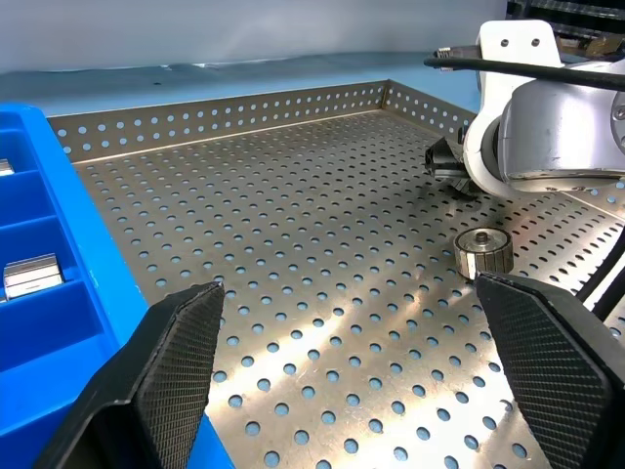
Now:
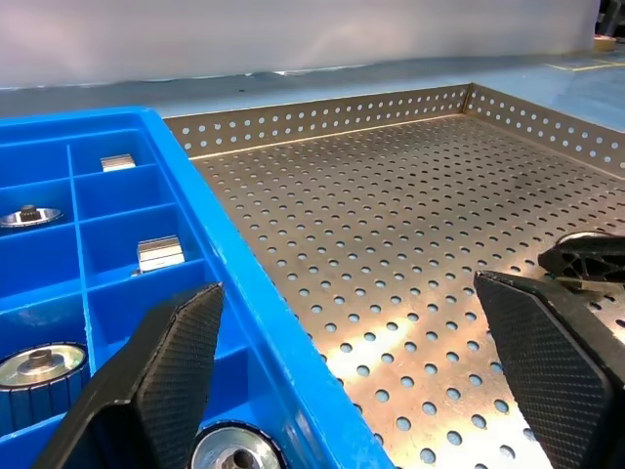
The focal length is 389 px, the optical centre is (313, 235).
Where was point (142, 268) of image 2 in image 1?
[8, 294]
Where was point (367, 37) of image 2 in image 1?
[290, 29]
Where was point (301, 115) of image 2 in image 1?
[214, 112]
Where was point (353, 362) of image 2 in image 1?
[254, 377]
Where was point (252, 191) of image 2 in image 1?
[158, 195]
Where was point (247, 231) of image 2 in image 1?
[150, 240]
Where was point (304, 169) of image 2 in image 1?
[217, 170]
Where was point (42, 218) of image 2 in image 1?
out of view
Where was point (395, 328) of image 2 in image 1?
[300, 336]
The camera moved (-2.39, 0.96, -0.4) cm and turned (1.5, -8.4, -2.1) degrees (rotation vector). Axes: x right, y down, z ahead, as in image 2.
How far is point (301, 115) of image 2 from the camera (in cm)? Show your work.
Match in image 1: (214, 112)
Lens distortion: small
Without the rotation = (214, 112) rotated by (-1.5, 8.4, 2.1) degrees = (278, 124)
Disparity in x = 278 − 301 = -23 px
Pixels from centre = 278 − 313 = -35 px
Depth = (focal length × move right − pixels from centre × move ahead) ÷ disparity = (389 × (-2.39) − (-35) × (-0.4)) ÷ (-23) = (-929.71 − 14) ÷ (-23) = -943.71 ÷ (-23) = 41.0 cm
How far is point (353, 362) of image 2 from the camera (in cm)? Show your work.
Match in image 1: (254, 377)
Lens distortion: small
Without the rotation = (254, 377) rotated by (-1.5, 8.4, 2.1) degrees = (306, 386)
Disparity in x = 306 − 353 = -47 px
Pixels from centre = 306 − 313 = -7 px
Depth = (focal length × move right − pixels from centre × move ahead) ÷ disparity = (389 × (-2.39) − (-7) × (-0.4)) ÷ (-47) = (-929.71 − 2.8) ÷ (-47) = -932.51 ÷ (-47) = 19.8 cm
